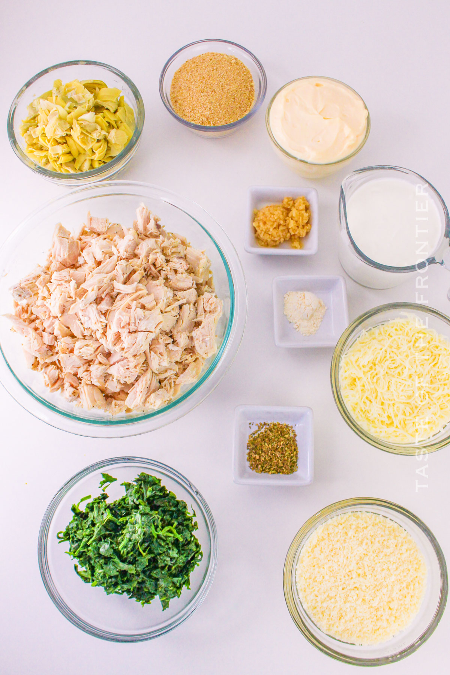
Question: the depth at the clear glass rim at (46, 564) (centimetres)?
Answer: 50.5 cm

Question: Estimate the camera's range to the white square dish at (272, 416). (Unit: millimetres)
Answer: 537 mm

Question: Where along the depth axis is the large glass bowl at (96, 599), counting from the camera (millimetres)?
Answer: 511 mm

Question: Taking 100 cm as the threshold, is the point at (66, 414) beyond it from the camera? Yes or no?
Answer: No

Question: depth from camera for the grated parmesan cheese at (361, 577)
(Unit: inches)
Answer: 19.2 in

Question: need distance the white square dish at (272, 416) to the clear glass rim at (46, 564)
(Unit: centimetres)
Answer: 23.8 cm

